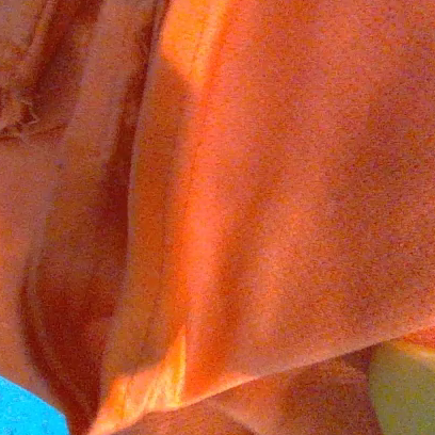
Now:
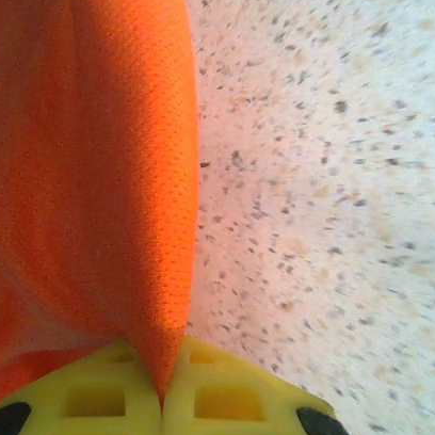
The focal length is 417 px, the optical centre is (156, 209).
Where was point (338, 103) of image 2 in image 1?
out of view
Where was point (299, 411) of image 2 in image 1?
on the gripper
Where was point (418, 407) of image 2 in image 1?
out of view
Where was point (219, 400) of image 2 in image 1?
moved
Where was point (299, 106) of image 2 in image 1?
out of view
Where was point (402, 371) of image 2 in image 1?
out of view
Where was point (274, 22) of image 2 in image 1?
out of view
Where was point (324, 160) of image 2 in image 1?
out of view
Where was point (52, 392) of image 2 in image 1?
on the gripper
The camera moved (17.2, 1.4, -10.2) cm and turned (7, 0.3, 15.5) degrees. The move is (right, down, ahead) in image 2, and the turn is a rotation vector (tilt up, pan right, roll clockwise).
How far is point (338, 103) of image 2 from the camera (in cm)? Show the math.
Same point in image 1: out of view, so can't triangulate
Estimated depth: about 12.9 cm
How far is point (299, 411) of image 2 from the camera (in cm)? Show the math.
Same point in image 1: it moves with the camera, so can't triangulate
Estimated depth: about 6.1 cm
